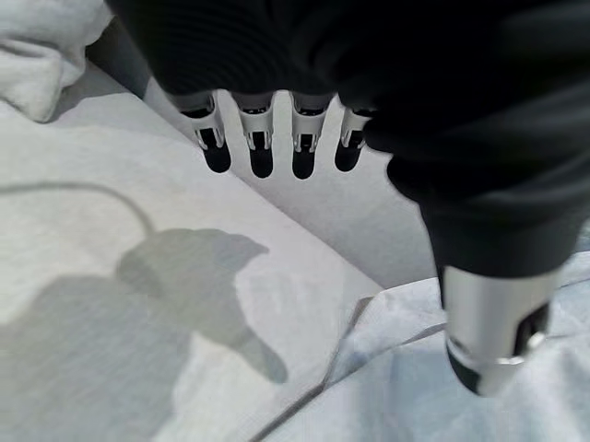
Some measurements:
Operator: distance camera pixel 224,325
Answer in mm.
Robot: 194 millimeters
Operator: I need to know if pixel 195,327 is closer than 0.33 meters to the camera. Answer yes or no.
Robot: yes
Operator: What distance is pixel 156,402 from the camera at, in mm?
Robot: 134 millimeters
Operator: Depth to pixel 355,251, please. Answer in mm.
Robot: 454 millimeters
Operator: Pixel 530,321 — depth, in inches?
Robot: 2.6 inches
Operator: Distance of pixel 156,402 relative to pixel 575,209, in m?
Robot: 0.165 meters
